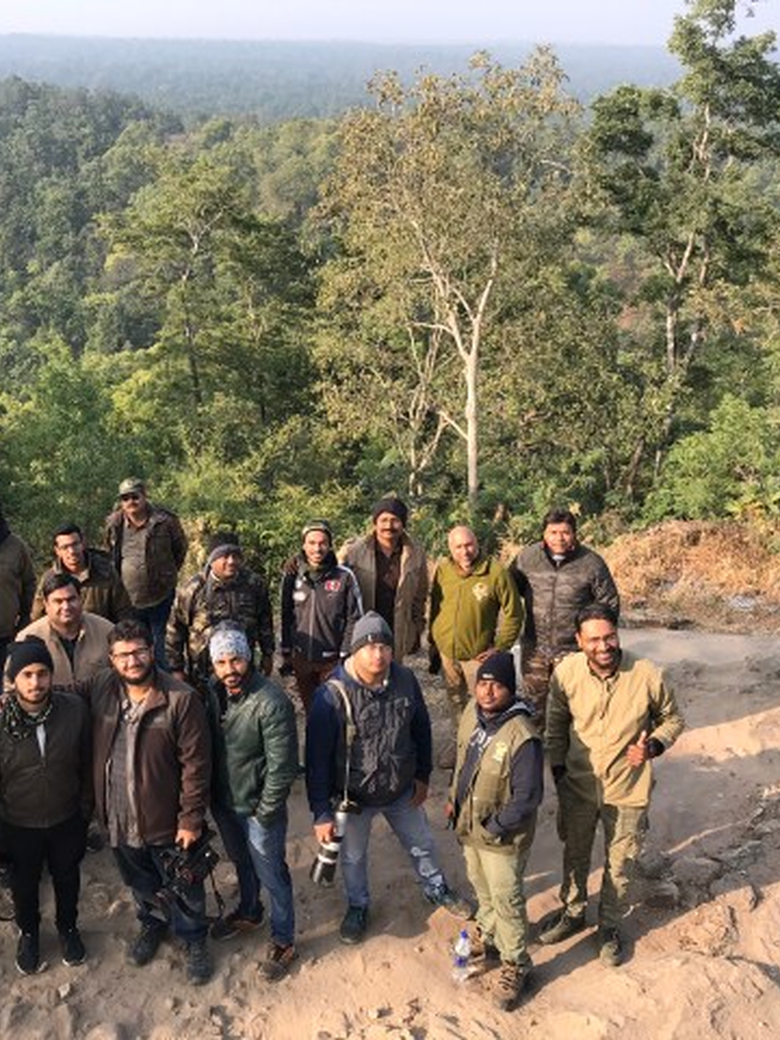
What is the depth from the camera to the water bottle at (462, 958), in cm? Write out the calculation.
Edges: (463, 928), (463, 981)
Actual size across the view ≈ 24.0 cm
Apparent size = 981 - 928 = 53 px
Focal length ≈ 960 px
Distance = focal length × actual size / apparent size = 960 × 24.0 / 53 = 434.7 cm
